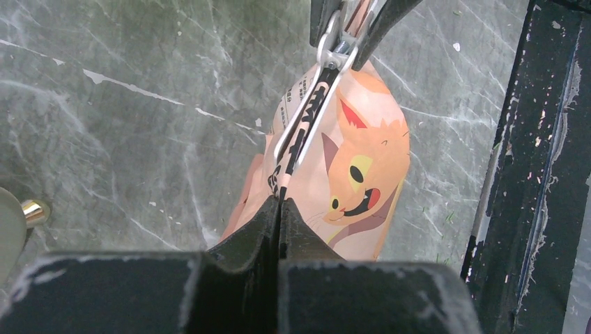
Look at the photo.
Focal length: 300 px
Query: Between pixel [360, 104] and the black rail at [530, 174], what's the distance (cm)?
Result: 26.8
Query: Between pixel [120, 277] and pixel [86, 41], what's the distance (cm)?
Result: 34.8
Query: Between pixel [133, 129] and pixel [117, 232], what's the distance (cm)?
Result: 9.9
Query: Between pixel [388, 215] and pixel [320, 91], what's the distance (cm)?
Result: 11.4
